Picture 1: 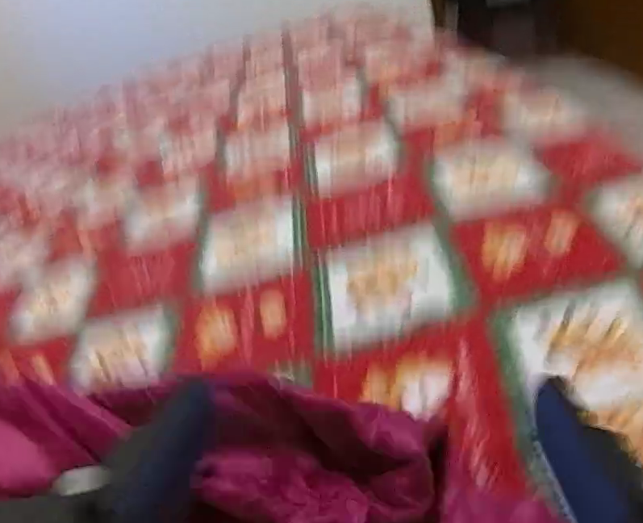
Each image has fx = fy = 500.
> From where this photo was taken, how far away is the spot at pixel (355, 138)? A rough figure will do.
Approx. 0.48 metres.
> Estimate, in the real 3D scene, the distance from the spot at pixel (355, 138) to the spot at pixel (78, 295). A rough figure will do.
Approx. 0.30 metres.
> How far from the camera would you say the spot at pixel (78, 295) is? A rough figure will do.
Approx. 0.38 metres.
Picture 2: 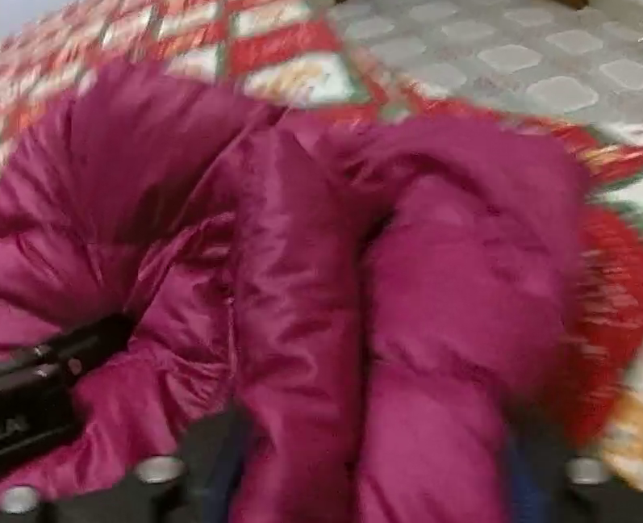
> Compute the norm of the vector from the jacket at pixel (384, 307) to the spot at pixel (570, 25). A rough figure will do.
Approx. 1.99 metres.
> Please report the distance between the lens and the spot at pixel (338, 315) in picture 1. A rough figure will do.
Approx. 0.28 metres.
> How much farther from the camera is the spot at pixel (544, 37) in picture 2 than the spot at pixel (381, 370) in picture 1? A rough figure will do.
1.31 metres.
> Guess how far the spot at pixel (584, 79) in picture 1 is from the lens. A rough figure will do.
Approx. 1.97 metres.
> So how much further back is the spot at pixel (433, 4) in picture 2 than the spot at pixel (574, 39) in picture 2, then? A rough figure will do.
Approx. 0.45 metres.
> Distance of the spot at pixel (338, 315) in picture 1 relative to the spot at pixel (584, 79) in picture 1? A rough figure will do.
Approx. 2.26 metres.
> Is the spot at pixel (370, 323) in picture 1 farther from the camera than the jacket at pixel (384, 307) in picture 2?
Yes.
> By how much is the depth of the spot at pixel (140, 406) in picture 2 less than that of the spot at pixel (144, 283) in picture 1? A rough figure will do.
0.25 metres.
